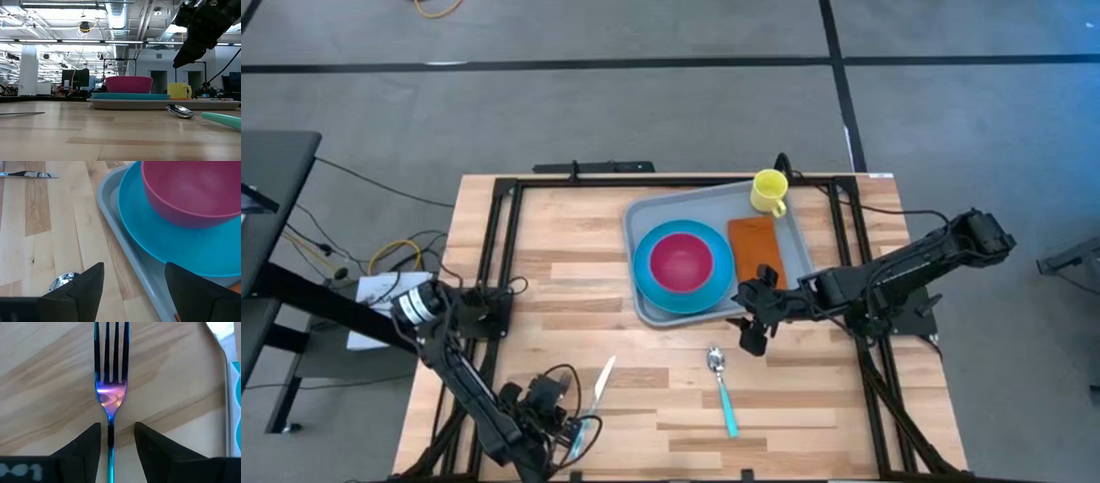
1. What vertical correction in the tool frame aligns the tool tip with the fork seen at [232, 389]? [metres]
Just 0.031 metres up.
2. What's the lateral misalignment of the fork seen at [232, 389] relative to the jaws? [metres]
Approximately 0.076 metres to the right.
